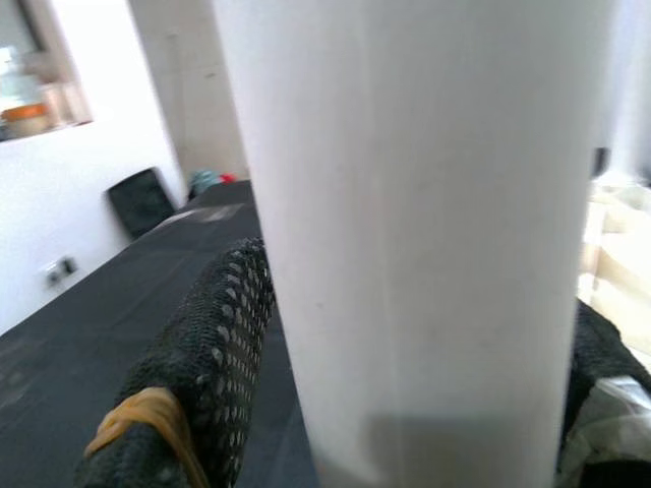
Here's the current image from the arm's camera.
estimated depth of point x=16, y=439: 0.344 m
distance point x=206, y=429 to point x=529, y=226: 0.054 m
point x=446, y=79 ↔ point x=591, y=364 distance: 0.047 m
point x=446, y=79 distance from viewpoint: 0.049 m
